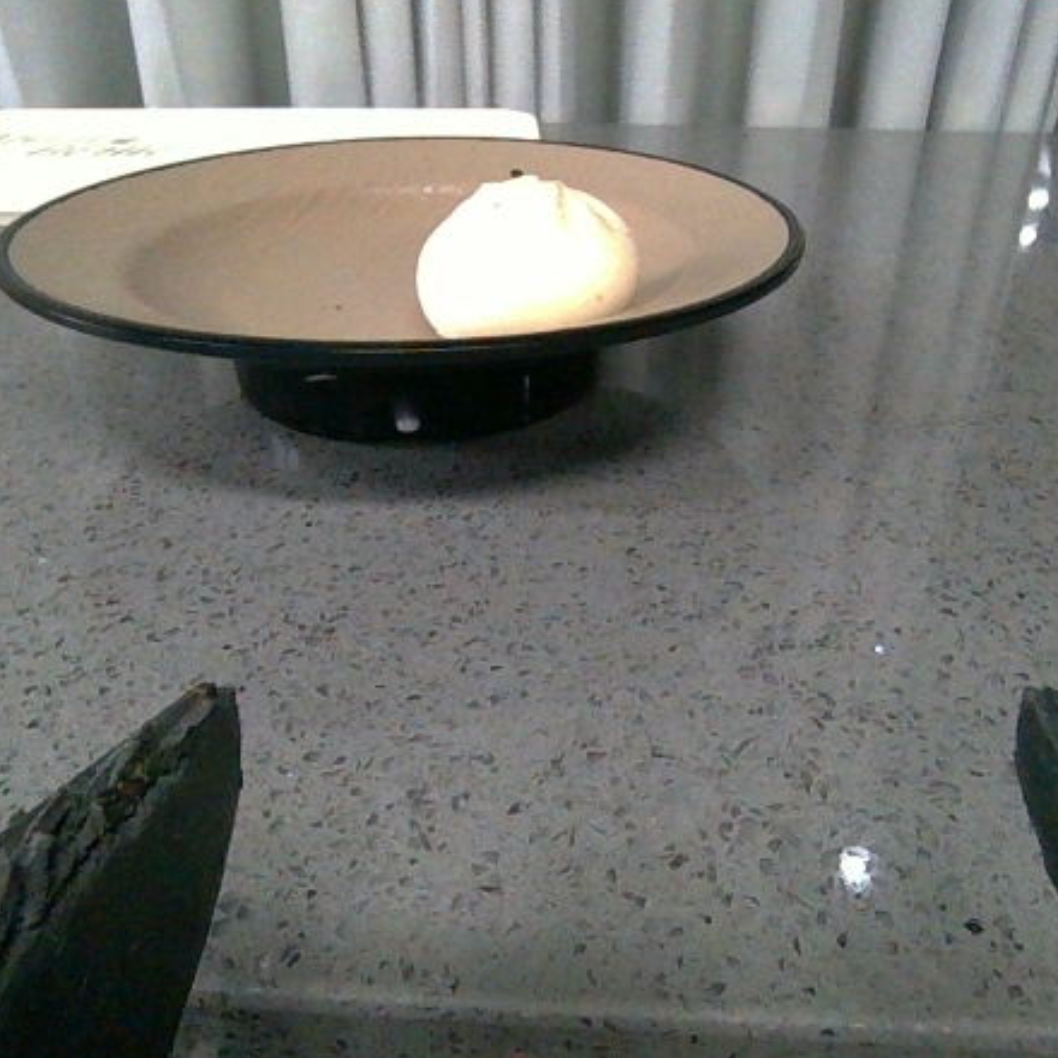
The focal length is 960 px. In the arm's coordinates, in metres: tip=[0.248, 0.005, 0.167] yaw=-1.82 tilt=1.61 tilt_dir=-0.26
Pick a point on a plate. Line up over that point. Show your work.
Plate: pixel (270, 258)
Spot straight below the gripper: (601, 1008)
Offset right in the image ≈ -0.094 m
Offset up in the image ≈ 0.241 m
Image right, in the arm's axes = (cos(yaw), sin(yaw)) = (cos(-1.82), sin(-1.82)) = (-0.247, -0.969)
Image up, in the arm's axes = (-sin(yaw), cos(yaw)) = (0.969, -0.247)
Move = offset right × image right + offset up × image up = -0.094 × (-0.247, -0.969) + 0.241 × (0.969, -0.247) = (0.257, 0.032) m
New position = tip + move = (0.248, 0.005) + (0.257, 0.032) = (0.505, 0.037) m
Distance to move = √(0.257² + 0.032²) = 0.259 m
Lined up before moving (within 0.02 m)? 0.259 ≥ 0.02, so no
